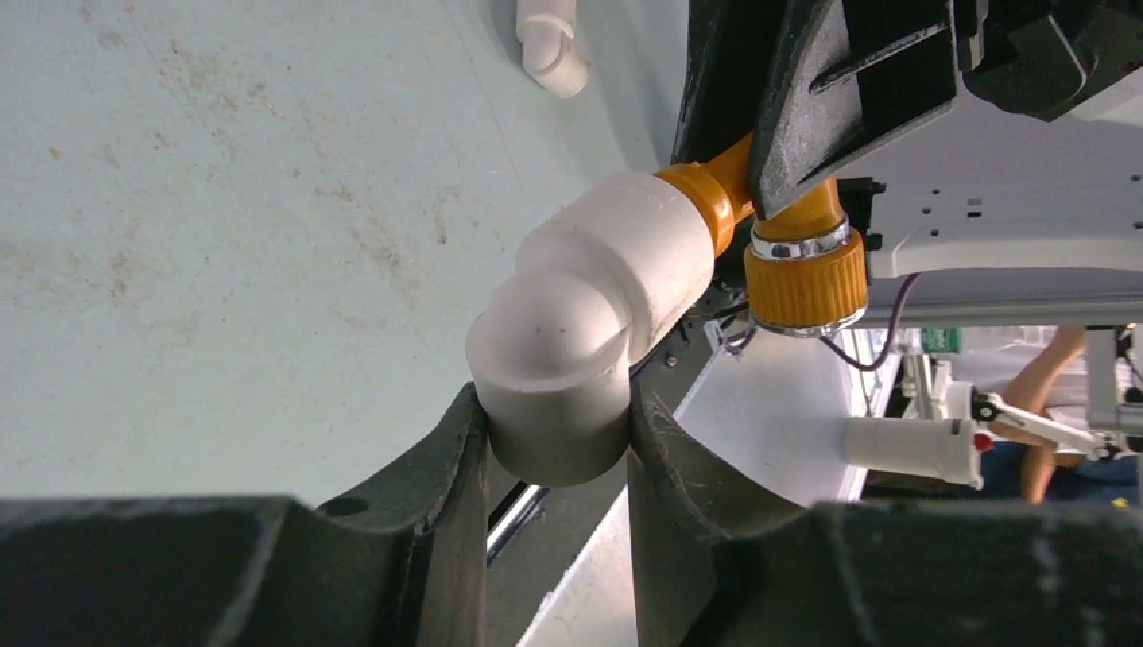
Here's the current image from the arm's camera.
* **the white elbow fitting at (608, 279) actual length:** 7 centimeters.
